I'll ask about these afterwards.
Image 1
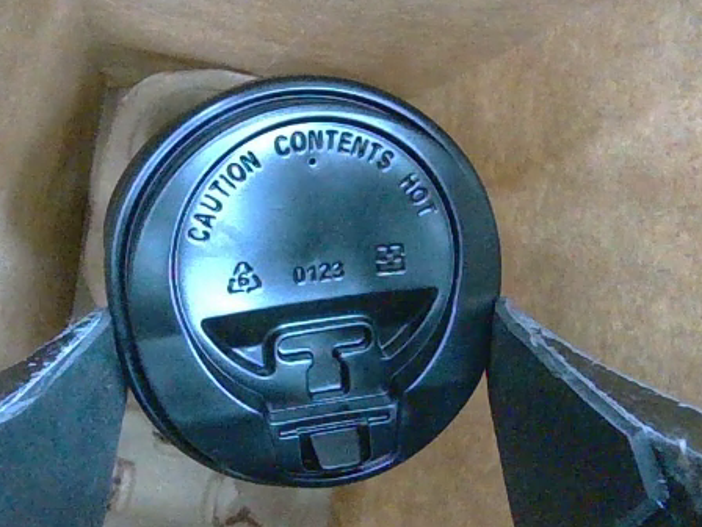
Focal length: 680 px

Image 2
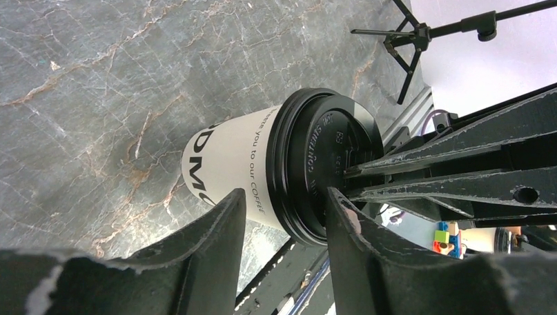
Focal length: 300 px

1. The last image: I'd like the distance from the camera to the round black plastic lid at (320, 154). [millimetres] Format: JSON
{"estimate_mm": 146}
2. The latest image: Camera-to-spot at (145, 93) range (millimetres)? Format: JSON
{"estimate_mm": 204}
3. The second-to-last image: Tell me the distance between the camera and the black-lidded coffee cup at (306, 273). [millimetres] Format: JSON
{"estimate_mm": 115}
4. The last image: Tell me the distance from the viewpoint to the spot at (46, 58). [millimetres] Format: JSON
{"estimate_mm": 165}
